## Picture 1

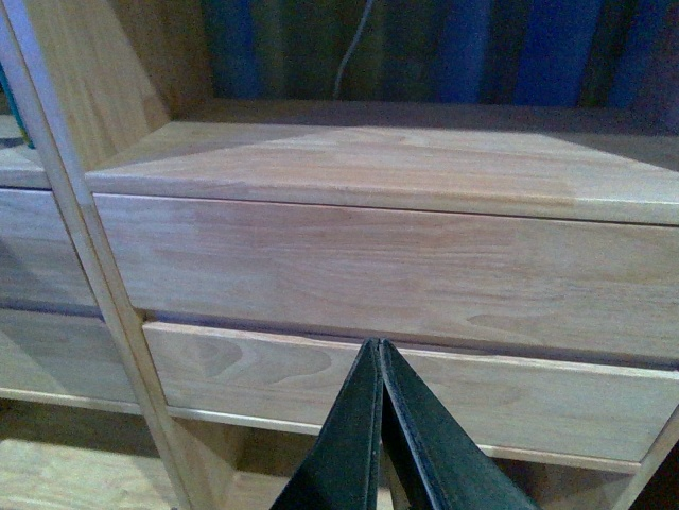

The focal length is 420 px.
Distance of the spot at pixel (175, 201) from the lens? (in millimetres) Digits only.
354
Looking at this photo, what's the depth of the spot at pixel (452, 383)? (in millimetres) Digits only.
430
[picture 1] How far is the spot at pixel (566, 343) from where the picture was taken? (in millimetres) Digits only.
379
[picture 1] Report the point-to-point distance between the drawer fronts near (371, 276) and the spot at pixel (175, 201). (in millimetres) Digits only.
178
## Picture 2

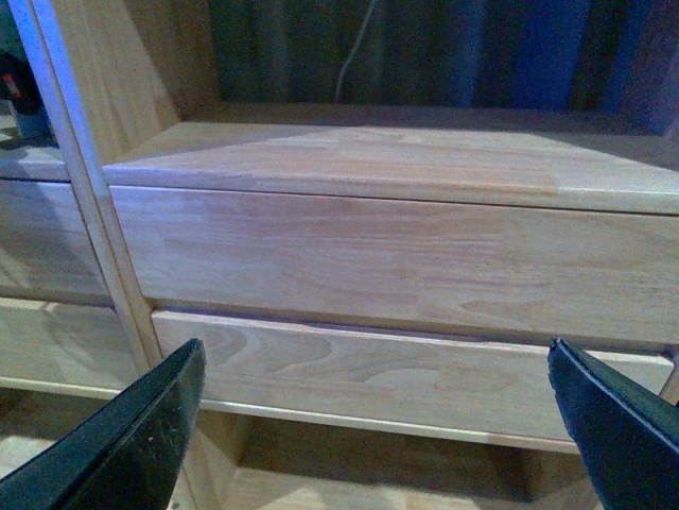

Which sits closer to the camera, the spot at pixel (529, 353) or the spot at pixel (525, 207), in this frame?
spot at pixel (525, 207)
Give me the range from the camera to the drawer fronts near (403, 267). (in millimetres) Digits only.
386
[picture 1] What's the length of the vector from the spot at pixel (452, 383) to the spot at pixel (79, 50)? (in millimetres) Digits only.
451
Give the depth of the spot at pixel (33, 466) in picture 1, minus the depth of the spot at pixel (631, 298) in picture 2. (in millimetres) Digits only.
517
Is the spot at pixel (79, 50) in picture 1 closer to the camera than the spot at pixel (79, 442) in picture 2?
No
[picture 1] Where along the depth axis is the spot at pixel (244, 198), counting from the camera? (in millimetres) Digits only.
344
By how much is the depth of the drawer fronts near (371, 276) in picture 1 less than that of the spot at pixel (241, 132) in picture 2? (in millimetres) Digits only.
109
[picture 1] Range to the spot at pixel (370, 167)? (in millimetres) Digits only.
359
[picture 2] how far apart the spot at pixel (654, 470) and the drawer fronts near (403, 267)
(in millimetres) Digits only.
317
